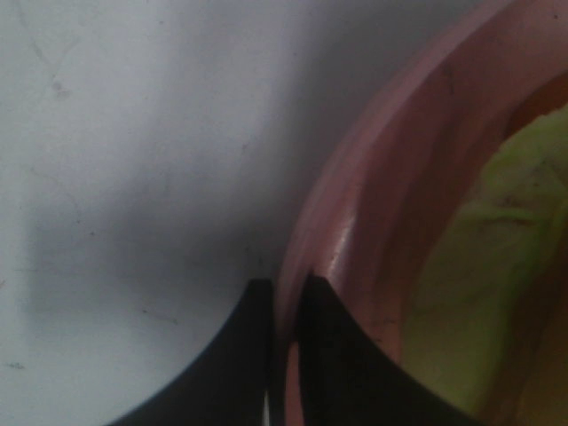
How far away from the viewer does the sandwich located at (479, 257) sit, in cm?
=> Looks like 10.9 centimetres.
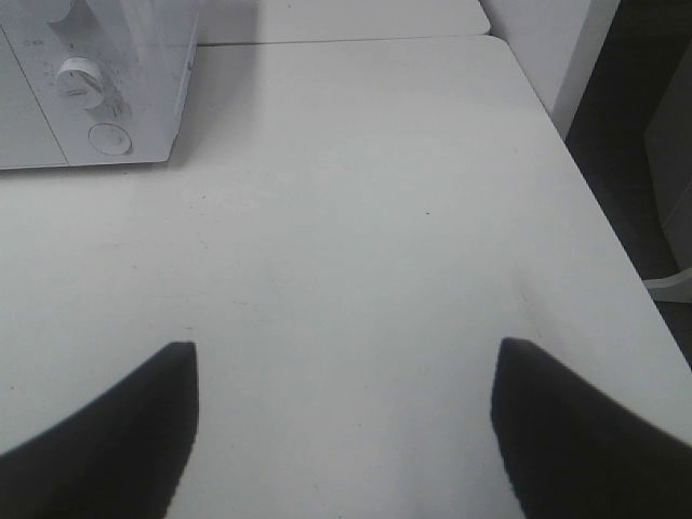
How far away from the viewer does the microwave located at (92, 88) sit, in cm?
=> Looks like 43.4 centimetres.
